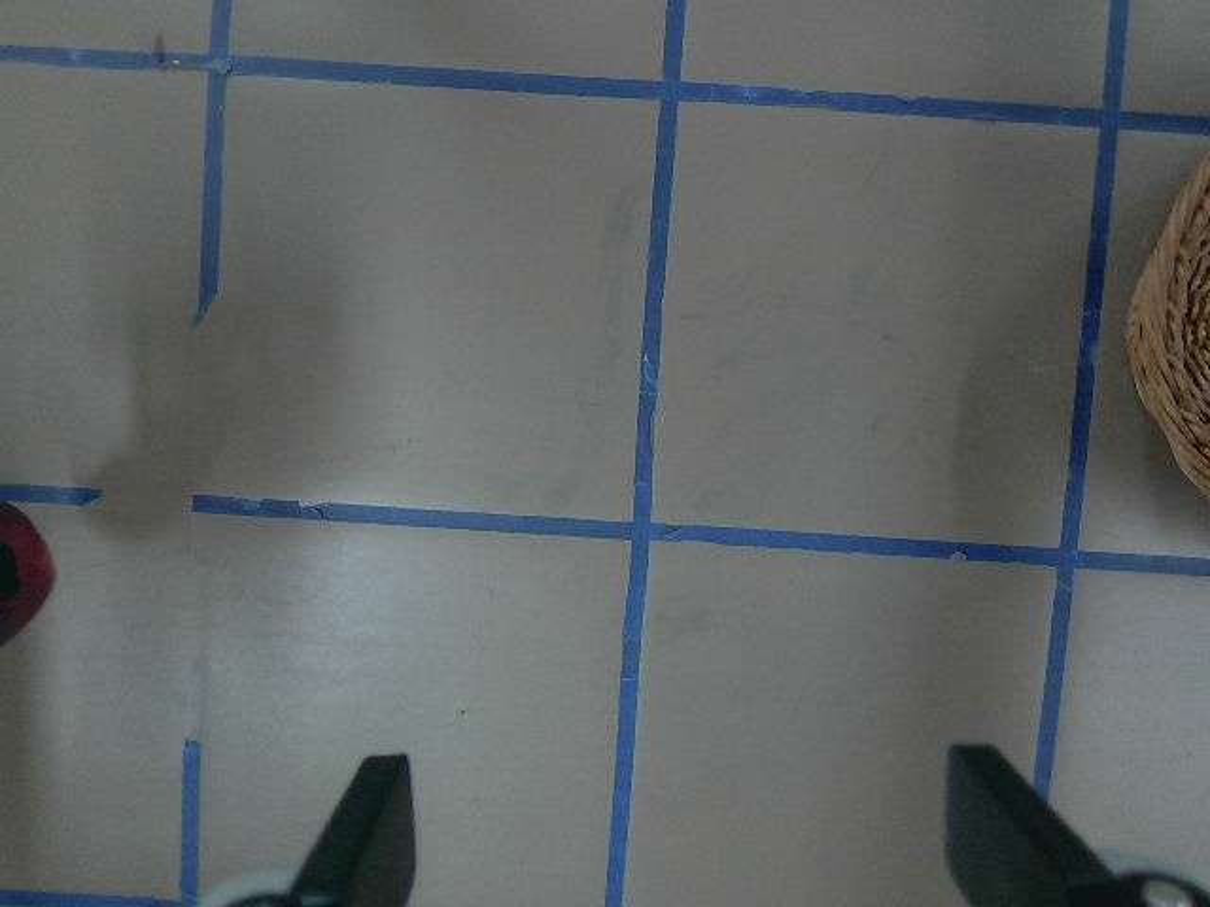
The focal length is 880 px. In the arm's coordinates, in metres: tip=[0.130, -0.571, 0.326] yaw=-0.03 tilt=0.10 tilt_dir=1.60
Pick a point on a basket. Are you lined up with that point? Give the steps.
Basket: pixel (1169, 307)
Where the gripper would land: (637, 549)
Error right in the image ≈ 0.246 m
Error up in the image ≈ 0.117 m
Image right, in the arm's axes = (cos(yaw), sin(yaw)) = (cos(-0.03), sin(-0.03)) = (1.000, -0.030)
Image up, in the arm's axes = (-sin(yaw), cos(yaw)) = (0.030, 1.000)
Move = error right * image right + error up * image up = 0.246 * (1.000, -0.030) + 0.117 * (0.030, 1.000) = (0.250, 0.110) m
Goal = tip + move = (0.130, -0.571) + (0.250, 0.110) = (0.380, -0.461) m
Length of the move = sqrt(0.250^2 + 0.110^2) = 0.273 m
Lined up (within 0.02 m)? 0.273 >= 0.02, so no
